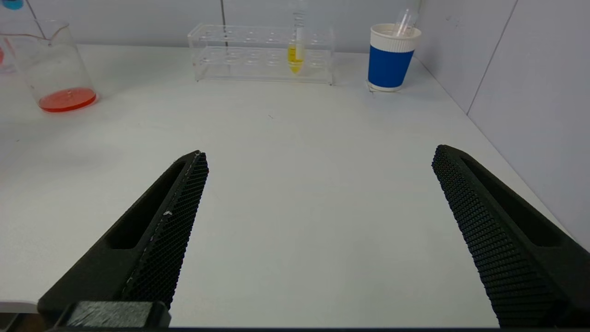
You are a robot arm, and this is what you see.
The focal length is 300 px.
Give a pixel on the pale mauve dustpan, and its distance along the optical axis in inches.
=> I can't find the pale mauve dustpan in this picture.
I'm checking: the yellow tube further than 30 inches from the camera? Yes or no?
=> no
